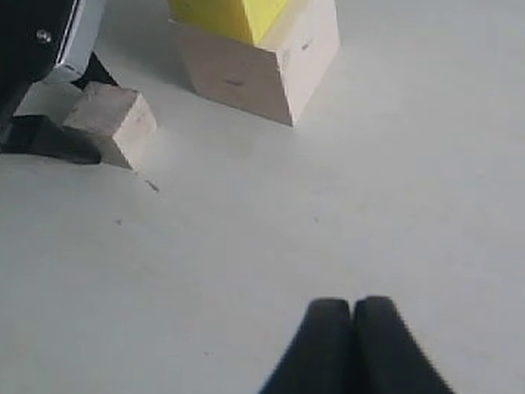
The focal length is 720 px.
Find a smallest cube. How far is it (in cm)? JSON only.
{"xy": [111, 115], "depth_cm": 48.1}
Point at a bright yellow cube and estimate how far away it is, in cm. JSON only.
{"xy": [235, 0], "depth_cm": 41.7}
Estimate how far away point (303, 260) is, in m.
0.455
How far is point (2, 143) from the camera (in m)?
0.468
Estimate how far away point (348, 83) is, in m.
0.529
